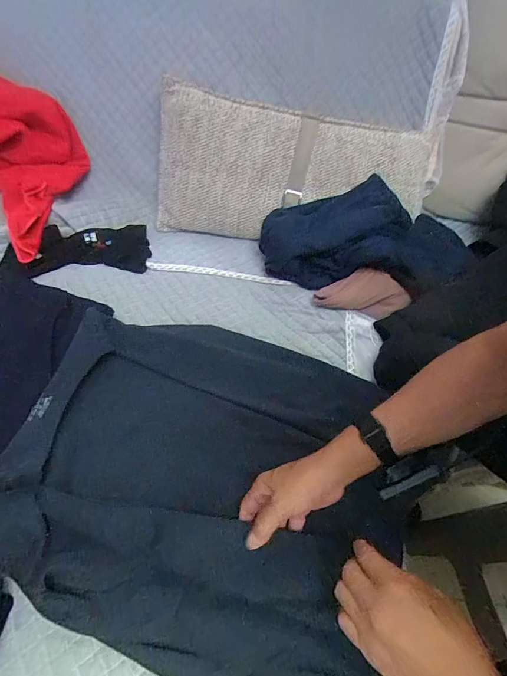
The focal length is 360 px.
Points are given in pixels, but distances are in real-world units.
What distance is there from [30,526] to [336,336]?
0.541 meters

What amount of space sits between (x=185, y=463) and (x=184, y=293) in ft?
1.201

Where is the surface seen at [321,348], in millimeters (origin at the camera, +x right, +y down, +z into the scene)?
(127, 20, 670)

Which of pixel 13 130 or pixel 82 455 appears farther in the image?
pixel 13 130

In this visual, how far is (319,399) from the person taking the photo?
59.0 cm

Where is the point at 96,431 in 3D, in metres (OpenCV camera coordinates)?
(-0.235, 0.140, 0.538)

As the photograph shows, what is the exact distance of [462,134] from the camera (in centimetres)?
87.6

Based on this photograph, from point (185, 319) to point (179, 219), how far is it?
308mm

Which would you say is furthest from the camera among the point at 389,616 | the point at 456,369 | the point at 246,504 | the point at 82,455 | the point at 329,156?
the point at 329,156

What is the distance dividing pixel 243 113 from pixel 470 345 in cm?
69.1

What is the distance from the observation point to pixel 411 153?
2.735ft

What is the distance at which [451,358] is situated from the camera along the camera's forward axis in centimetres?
41.0

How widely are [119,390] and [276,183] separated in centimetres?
56.0

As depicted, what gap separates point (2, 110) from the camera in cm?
79.8

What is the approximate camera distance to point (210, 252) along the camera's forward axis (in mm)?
844

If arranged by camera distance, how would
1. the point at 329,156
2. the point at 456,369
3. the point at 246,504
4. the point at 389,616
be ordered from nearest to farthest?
the point at 389,616 → the point at 456,369 → the point at 246,504 → the point at 329,156

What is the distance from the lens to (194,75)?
2.705 feet

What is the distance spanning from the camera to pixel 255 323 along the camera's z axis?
0.717 m

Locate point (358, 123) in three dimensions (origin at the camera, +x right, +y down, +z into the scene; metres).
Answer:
(0.234, -0.479, 0.805)

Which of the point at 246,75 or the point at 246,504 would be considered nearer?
the point at 246,504

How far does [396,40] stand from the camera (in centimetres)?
79.0

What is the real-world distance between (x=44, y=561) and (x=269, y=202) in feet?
2.487

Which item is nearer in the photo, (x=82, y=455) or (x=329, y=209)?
(x=82, y=455)
